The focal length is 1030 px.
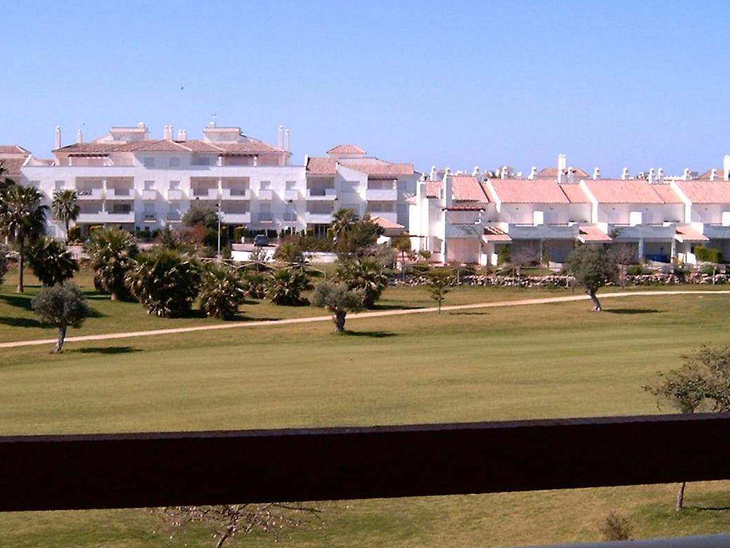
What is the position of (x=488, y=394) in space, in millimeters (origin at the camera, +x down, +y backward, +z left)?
(2671, -23102, -2734)

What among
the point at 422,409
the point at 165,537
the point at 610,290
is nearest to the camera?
the point at 165,537

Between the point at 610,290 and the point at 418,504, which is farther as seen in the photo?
the point at 610,290

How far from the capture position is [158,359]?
32.7 meters

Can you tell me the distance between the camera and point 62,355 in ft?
115

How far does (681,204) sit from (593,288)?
23517 mm

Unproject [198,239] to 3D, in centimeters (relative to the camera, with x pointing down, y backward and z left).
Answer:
(-227, -6787, 1101)

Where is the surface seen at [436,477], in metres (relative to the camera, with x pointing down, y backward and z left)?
(0.50, -2.54, -0.17)

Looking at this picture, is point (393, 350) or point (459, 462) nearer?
point (459, 462)

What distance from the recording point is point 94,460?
2444 mm

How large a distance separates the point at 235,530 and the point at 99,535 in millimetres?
1942

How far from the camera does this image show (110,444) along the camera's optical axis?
244 centimetres

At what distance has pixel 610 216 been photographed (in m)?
68.7

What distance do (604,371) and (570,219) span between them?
4398cm

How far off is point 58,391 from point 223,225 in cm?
5015

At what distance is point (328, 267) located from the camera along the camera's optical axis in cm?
5912

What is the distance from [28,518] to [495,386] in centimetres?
1555

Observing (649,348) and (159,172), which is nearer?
(649,348)

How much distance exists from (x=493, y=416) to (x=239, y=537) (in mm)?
10390

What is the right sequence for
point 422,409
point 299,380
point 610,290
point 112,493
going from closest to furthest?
1. point 112,493
2. point 422,409
3. point 299,380
4. point 610,290

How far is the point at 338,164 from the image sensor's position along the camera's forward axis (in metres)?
79.6

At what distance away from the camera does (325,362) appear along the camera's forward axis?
30.6 metres

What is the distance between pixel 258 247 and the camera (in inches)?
2665
